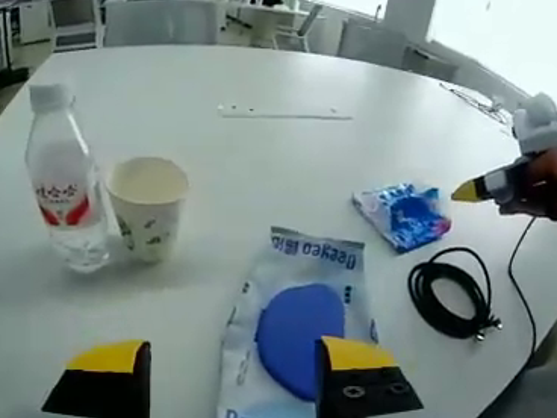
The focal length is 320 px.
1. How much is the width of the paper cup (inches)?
2.3 inches
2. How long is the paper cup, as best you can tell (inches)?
3.6 inches
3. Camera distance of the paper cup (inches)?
11.4 inches
